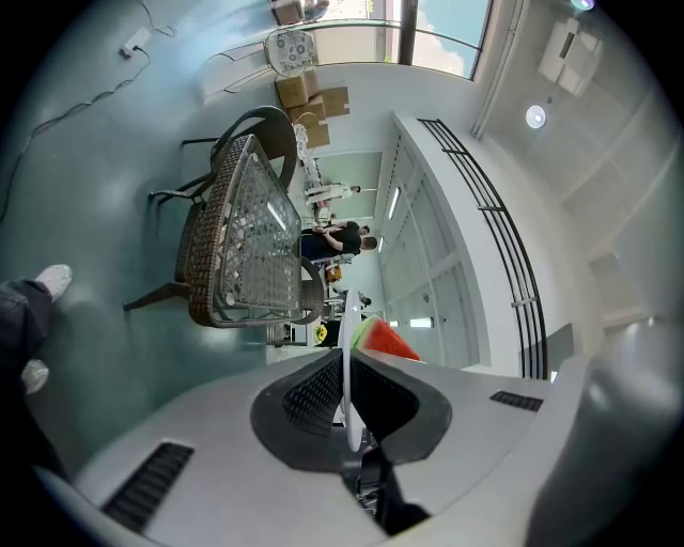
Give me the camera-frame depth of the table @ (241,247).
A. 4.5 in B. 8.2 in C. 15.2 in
C.

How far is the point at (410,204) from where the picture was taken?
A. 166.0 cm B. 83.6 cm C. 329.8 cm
C.

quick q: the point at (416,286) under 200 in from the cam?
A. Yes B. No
A.

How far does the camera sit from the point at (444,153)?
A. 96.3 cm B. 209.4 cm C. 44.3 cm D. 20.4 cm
B.

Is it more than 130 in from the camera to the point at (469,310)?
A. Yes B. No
B.

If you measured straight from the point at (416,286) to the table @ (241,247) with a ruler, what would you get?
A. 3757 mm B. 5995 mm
A.

